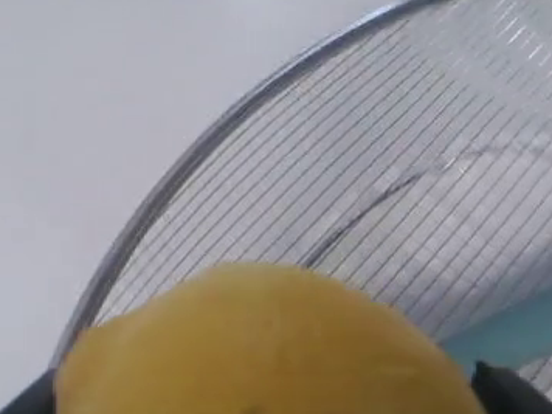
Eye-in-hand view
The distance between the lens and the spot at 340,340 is 0.089 meters.
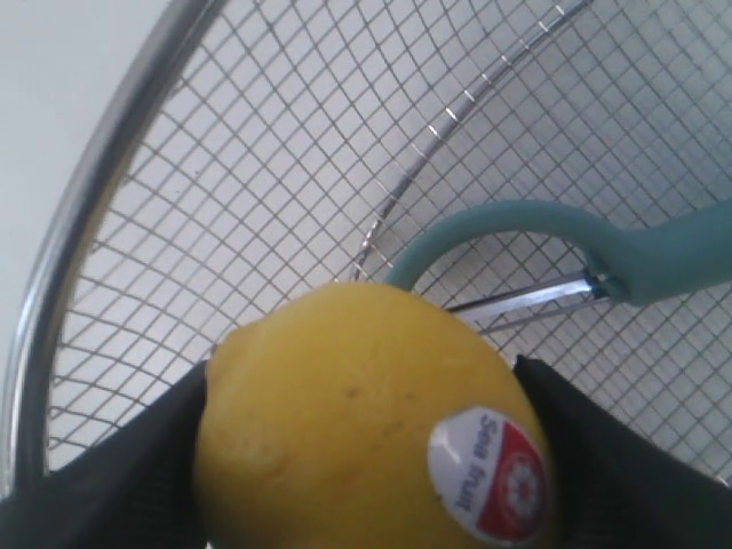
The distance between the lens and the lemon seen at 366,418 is 0.077 meters.
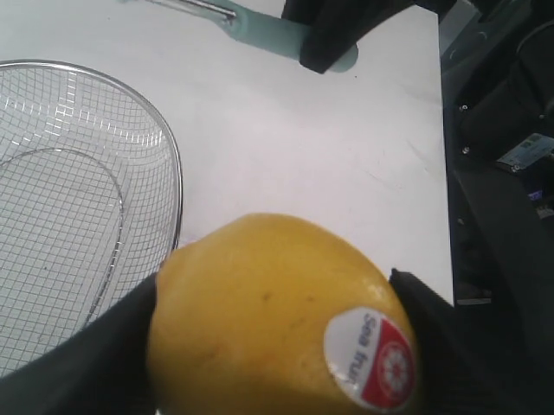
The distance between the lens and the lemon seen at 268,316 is 0.079 meters.
